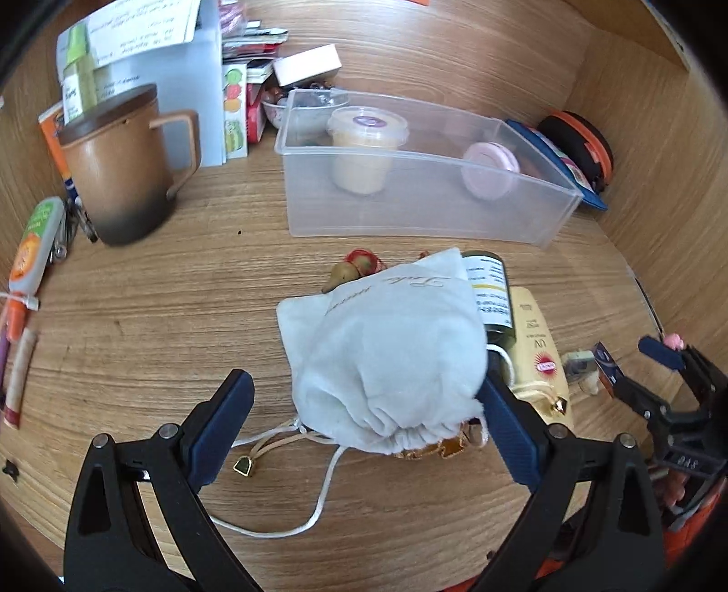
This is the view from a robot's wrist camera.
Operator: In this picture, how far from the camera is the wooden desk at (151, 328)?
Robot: 13.6 cm.
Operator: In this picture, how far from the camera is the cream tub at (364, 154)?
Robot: 14.7 cm.
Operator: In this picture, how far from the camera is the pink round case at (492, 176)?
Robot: 16.9 cm.
